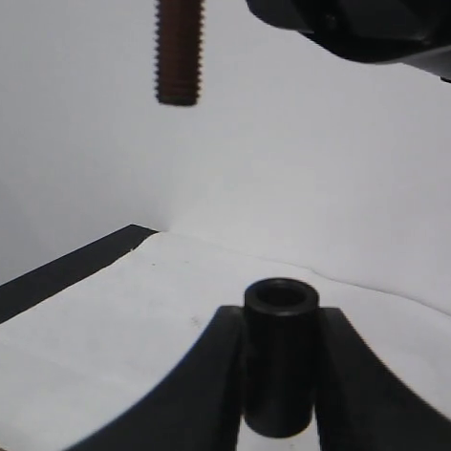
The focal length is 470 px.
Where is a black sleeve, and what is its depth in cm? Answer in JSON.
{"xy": [280, 367], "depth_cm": 10.2}
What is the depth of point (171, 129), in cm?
77.4
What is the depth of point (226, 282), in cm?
72.2
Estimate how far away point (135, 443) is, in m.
0.063
